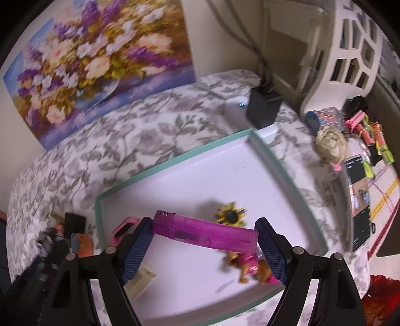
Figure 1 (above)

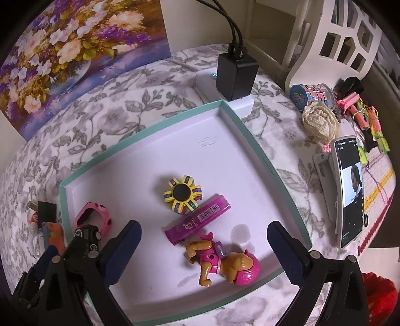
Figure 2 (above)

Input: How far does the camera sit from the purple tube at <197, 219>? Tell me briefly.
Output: 6.6 in.
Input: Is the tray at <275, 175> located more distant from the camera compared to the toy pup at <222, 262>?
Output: Yes
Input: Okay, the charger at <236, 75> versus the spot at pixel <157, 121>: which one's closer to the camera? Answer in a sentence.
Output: It's the charger at <236, 75>.
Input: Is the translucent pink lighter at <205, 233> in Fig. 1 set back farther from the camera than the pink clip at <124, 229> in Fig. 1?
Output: No
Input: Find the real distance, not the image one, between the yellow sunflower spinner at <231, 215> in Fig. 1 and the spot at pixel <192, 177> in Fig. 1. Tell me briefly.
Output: 3.9 in or so.
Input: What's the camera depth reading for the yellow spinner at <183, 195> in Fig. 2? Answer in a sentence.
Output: It's roughly 5.8 in from the lens.
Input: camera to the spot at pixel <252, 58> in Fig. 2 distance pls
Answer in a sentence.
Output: That's 5.9 in.
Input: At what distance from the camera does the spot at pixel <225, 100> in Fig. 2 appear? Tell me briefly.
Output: Depth: 8.2 in.
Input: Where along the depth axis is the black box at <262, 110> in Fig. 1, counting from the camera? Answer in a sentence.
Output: The black box at <262, 110> in Fig. 1 sits about 8.1 in away.
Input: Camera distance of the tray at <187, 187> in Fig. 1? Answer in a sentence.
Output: It's about 9.3 in away.
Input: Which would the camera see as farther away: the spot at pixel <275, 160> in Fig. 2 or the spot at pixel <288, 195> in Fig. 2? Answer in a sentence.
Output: It would be the spot at pixel <275, 160> in Fig. 2.
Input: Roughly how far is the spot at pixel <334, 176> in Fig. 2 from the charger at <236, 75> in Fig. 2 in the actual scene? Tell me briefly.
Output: About 8.3 in.
